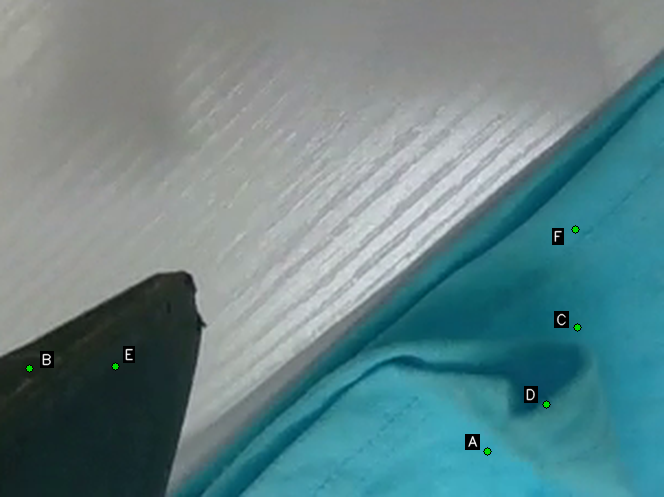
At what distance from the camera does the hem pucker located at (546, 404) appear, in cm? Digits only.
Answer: 20.6
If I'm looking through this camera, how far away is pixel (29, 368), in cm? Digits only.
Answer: 11.0
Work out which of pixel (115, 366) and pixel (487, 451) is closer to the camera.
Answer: pixel (115, 366)
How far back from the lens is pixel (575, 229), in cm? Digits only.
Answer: 18.4
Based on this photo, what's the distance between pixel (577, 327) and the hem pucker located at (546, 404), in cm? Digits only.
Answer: 2.0
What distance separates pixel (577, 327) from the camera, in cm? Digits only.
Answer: 19.6
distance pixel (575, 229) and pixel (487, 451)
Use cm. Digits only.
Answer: 5.8
